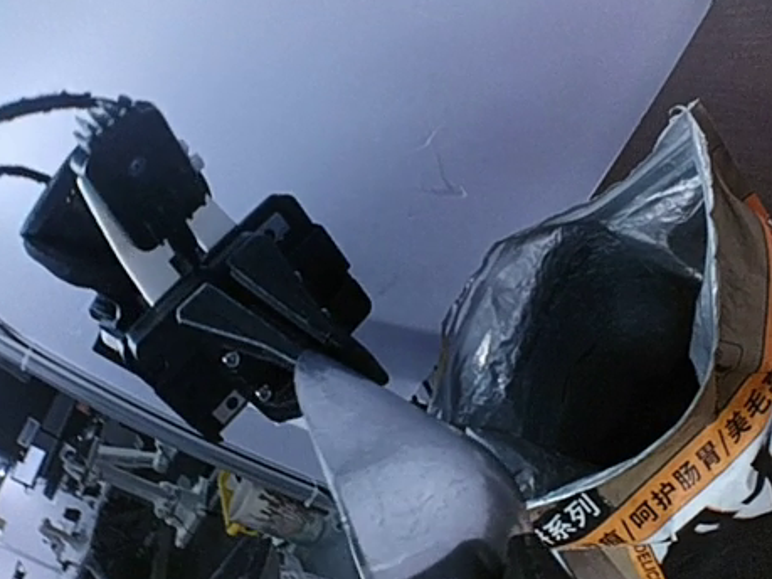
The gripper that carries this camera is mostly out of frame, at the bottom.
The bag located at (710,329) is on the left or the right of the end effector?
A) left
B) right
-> B) right
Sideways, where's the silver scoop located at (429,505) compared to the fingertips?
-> Right: 0.8 centimeters
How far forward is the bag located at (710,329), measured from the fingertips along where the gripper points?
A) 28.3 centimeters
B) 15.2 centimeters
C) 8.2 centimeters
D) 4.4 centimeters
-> C) 8.2 centimeters
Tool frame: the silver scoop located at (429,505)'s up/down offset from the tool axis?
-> Up: 0.4 centimeters
